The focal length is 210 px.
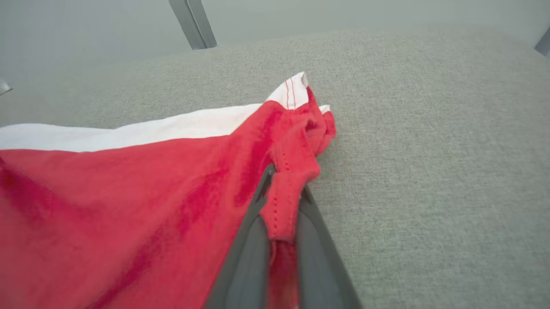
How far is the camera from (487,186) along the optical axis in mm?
132

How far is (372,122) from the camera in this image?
172 millimetres

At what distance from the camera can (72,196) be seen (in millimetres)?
141

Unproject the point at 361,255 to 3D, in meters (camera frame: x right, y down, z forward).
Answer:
(0.049, 0.058, 0.119)

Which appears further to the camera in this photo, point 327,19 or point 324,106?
point 327,19

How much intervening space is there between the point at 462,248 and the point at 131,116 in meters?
0.290

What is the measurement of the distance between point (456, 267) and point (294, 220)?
10.5 centimetres

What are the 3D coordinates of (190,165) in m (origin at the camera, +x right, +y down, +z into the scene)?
(-0.060, 0.008, 0.150)

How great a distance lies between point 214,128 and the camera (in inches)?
6.84

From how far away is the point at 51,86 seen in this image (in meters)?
0.316

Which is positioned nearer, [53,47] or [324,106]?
[324,106]

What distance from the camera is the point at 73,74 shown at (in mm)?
332

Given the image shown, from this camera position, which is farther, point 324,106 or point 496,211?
point 324,106

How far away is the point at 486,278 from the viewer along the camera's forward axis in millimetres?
105

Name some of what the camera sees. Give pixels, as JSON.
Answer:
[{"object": "red hem", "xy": [285, 192]}]

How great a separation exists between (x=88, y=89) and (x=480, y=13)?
0.857 m

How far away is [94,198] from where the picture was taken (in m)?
0.139

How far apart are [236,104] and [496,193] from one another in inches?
8.12
